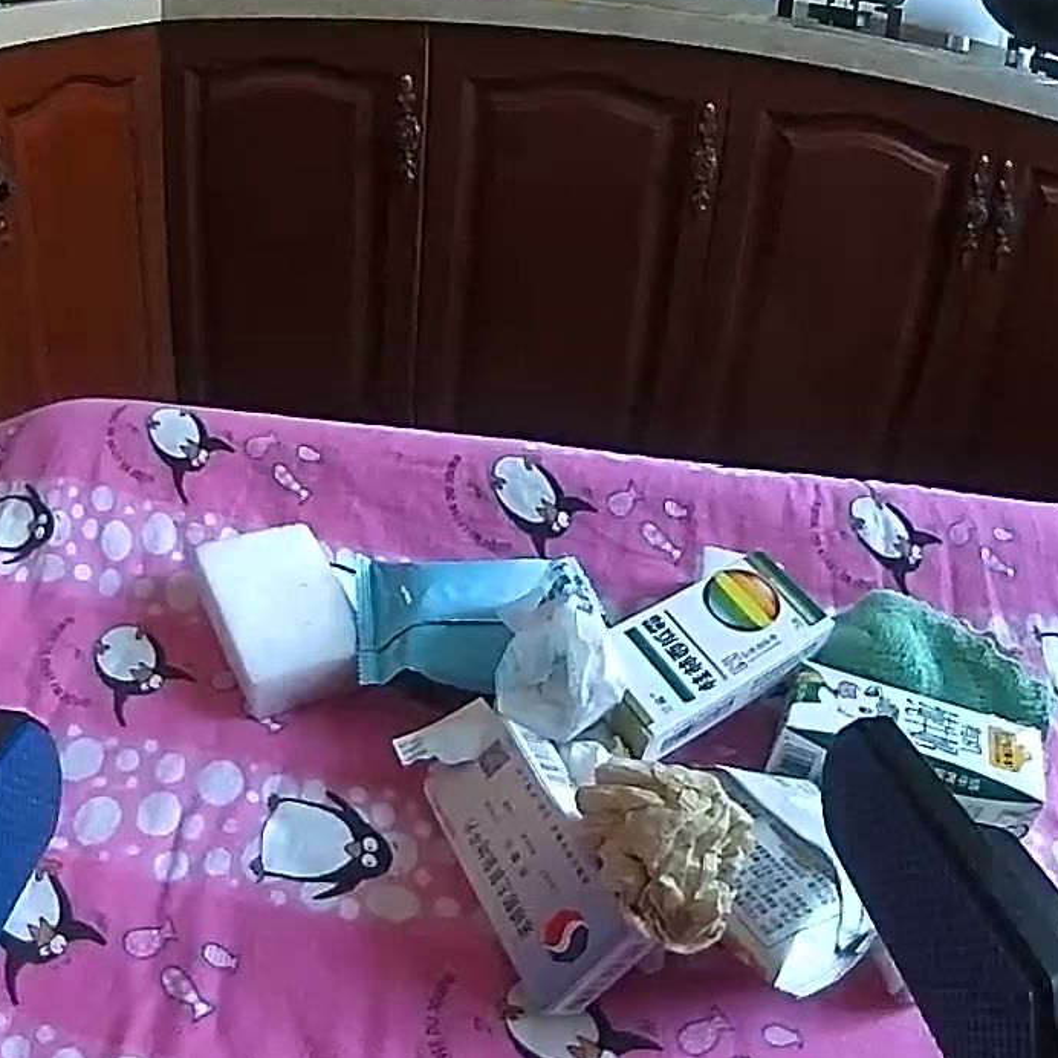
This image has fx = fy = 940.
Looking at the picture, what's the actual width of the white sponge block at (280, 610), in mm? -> roughly 61mm
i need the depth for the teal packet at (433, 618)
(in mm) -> roughly 392mm
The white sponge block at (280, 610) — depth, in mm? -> roughly 409mm
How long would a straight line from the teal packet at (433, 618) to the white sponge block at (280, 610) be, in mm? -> roughly 70mm
